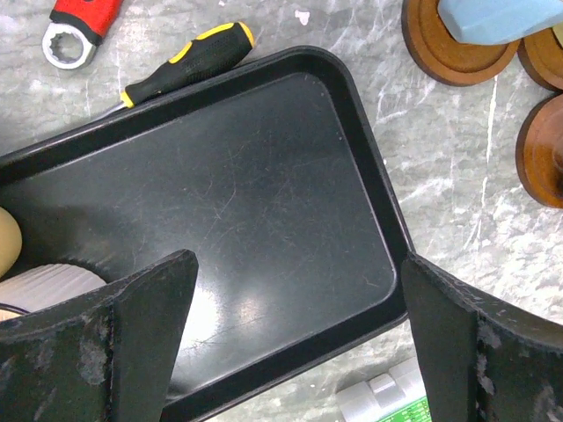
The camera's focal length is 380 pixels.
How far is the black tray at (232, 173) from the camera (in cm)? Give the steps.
Actual size ~ 23.8 cm
Opposite edges: (137, 108), (246, 397)
Apparent size = sqrt((246 - 137)**2 + (397 - 108)**2) = 309 px
Depth = focal length * actual size / apparent size = 380 * 23.8 / 309 = 29.3 cm
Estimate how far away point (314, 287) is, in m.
0.330
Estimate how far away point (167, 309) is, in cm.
11.9
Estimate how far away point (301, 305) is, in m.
0.330
